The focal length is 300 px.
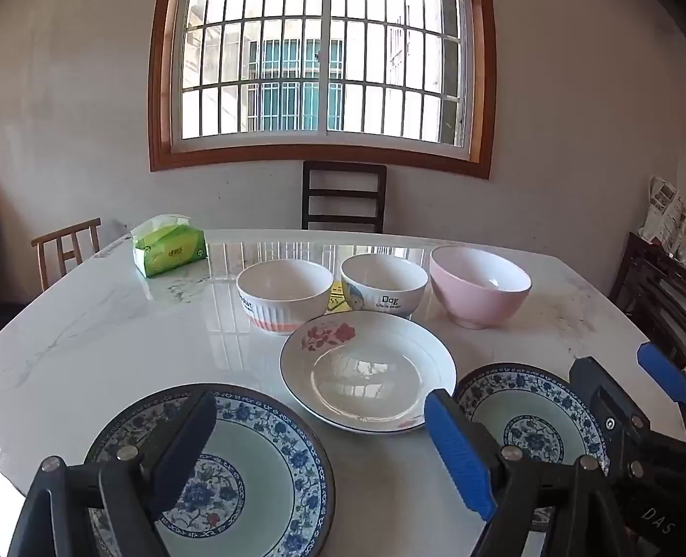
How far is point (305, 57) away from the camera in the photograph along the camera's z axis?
1.162 meters

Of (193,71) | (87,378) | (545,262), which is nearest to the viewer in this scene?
(87,378)

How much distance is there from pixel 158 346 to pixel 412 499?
30.8cm

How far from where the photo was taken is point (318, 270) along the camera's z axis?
38.6cm

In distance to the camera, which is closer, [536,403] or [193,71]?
[536,403]

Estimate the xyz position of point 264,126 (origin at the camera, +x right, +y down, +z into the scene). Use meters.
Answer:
(-0.359, -0.743, 1.288)

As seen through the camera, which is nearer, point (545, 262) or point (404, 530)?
point (404, 530)

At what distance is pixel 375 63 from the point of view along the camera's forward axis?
1.201 metres

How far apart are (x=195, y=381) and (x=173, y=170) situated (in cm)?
121.2

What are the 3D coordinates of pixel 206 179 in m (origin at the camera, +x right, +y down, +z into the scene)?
(-0.578, -0.443, 1.163)

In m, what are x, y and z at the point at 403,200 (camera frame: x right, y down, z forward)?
(0.263, -0.342, 1.267)

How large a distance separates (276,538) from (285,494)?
3.5cm

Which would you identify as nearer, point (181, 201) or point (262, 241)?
point (262, 241)

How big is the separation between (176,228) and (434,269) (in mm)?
467

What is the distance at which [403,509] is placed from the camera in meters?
0.159

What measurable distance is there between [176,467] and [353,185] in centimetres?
125.4

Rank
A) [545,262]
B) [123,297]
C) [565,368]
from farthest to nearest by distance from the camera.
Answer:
[545,262] > [123,297] > [565,368]

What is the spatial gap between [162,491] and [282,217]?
4.142 feet

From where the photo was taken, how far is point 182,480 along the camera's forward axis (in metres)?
0.062

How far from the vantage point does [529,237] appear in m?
1.365

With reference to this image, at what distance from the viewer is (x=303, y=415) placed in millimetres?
237

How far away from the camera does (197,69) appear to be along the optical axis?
1.109 meters

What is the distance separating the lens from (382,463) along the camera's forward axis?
0.645 ft
